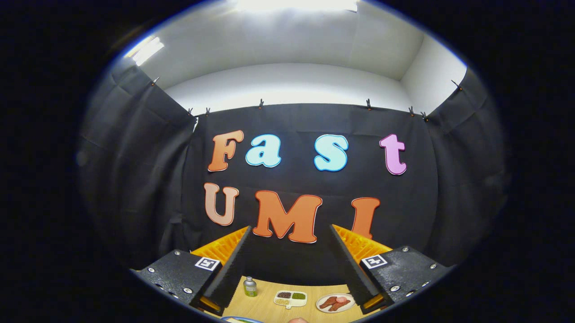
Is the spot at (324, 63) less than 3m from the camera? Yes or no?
yes

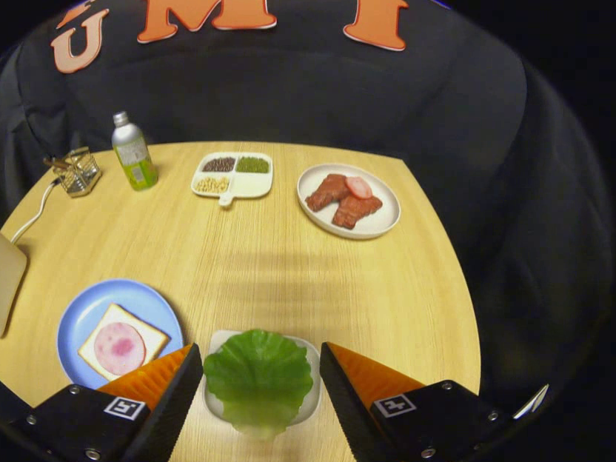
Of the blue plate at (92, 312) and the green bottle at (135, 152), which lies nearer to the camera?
the blue plate

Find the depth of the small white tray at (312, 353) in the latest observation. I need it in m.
around 0.26m

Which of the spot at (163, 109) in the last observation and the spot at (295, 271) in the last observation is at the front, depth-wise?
the spot at (295, 271) in the last observation

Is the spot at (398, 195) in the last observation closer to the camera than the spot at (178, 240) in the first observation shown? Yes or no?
yes

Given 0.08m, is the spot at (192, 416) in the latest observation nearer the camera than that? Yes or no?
no

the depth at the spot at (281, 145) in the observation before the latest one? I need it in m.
around 0.86m

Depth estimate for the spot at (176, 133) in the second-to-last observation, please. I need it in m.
around 0.95m

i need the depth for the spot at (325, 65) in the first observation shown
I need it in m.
around 1.78m

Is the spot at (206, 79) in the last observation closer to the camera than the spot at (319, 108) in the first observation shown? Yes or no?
yes

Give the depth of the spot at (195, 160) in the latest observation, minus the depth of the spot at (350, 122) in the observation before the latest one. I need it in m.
-0.34m

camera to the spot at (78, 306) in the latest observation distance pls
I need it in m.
around 0.21m

